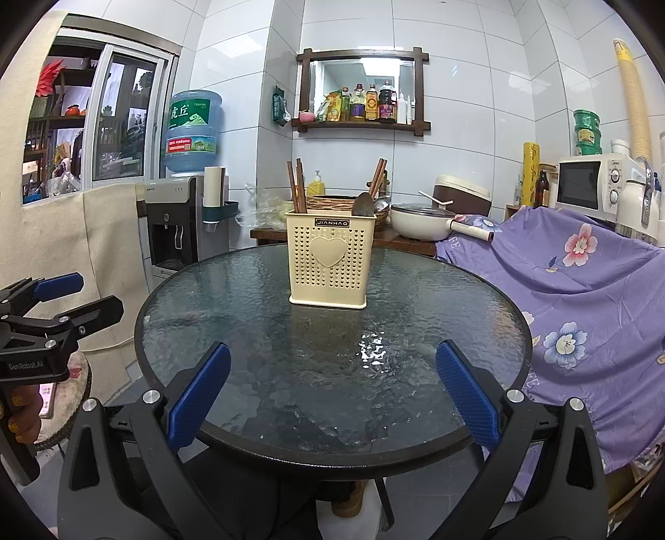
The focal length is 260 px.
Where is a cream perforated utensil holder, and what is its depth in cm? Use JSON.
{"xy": [328, 242], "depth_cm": 39.9}
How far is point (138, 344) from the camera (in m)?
0.278
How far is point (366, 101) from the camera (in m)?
1.162
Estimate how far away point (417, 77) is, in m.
1.082
